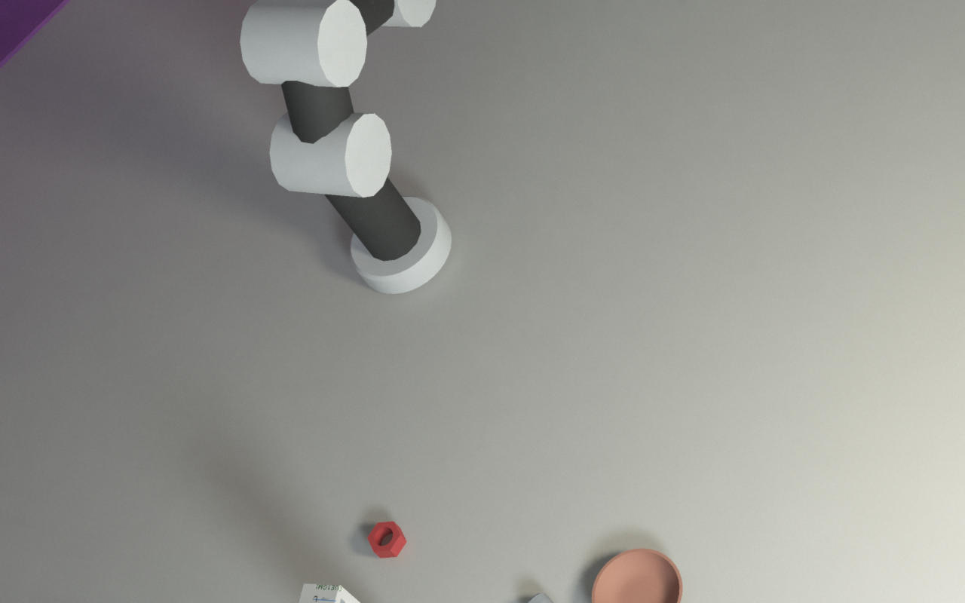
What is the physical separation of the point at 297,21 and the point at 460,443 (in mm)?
460

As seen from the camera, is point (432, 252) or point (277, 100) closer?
point (432, 252)

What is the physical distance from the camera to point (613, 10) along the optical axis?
77.29 inches

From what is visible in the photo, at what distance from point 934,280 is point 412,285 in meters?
0.566

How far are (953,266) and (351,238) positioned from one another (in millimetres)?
665

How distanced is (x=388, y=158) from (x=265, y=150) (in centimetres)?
36.0

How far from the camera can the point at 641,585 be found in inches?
61.19

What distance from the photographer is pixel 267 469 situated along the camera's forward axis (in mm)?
1798

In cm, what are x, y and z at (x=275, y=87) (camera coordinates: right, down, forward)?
(-26.4, -27.3, 211.6)

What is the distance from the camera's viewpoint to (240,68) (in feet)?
7.087

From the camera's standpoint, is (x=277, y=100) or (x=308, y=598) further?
(x=277, y=100)

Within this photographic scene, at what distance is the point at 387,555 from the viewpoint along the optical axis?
1675 mm

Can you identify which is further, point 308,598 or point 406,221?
point 406,221

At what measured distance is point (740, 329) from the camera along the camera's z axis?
166.5 centimetres

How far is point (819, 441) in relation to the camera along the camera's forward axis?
1567 millimetres

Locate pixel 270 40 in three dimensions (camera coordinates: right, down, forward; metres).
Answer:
(-0.210, -0.258, 1.641)

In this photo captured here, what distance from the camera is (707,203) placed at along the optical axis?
1762 millimetres
